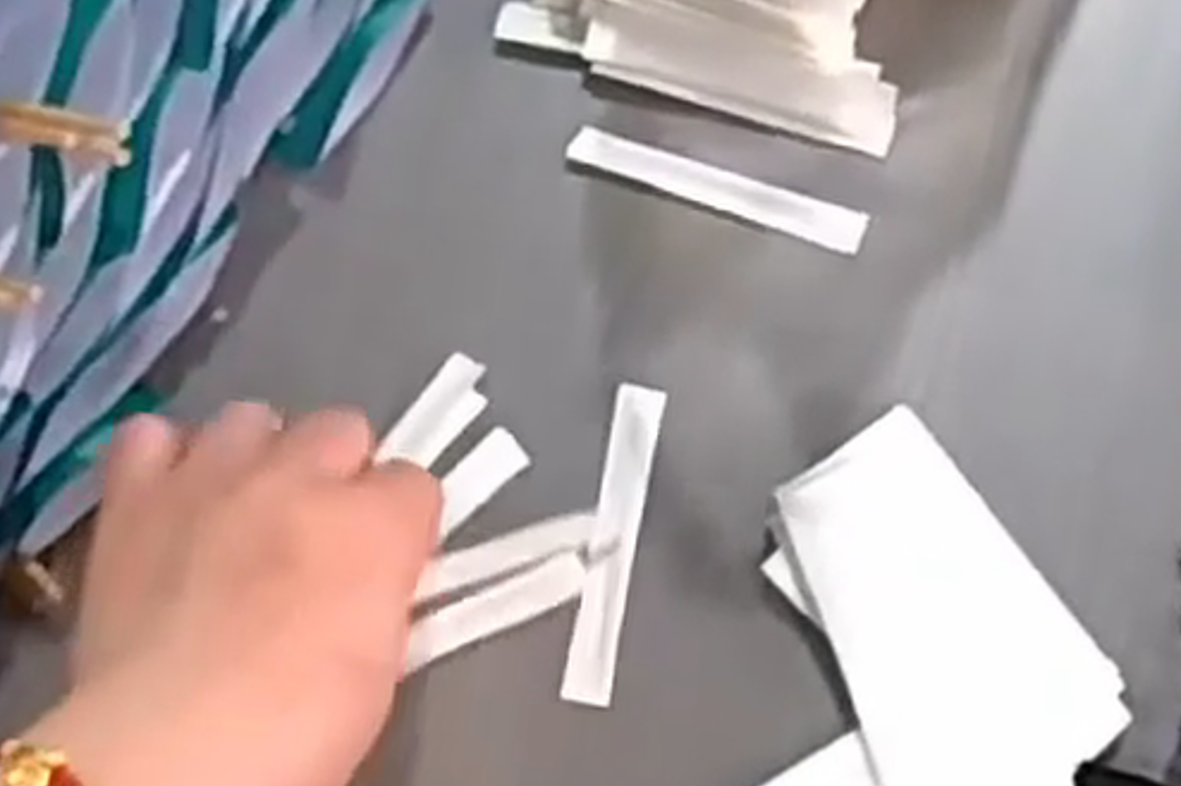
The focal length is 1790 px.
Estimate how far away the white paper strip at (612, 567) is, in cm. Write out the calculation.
Edge pixels: (640, 386), (582, 706)
Real span ~ 9.2 cm
Span in the image = sqrt((640 - 582)**2 + (706 - 386)**2) = 325 px
Depth = focal length * real span / span in the image = 1790 * 9.2 / 325 = 50.7 cm
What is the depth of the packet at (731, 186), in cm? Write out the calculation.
Edge pixels: (568, 142), (863, 238)
Real span ~ 9.4 cm
Span in the image = sqrt((863 - 568)**2 + (238 - 142)**2) = 310 px
Depth = focal length * real span / span in the image = 1790 * 9.4 / 310 = 54.3 cm
